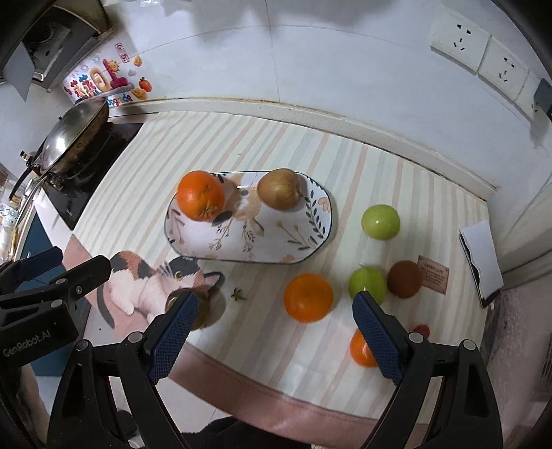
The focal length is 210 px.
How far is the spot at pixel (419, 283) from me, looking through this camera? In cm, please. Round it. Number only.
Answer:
24
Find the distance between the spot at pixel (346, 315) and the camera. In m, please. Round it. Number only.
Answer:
0.28
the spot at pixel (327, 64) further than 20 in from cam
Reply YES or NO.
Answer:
NO
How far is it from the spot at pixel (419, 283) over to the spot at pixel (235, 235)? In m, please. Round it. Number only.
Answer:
0.29
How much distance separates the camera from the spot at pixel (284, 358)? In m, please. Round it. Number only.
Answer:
0.26
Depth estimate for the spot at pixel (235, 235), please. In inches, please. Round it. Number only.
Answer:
13
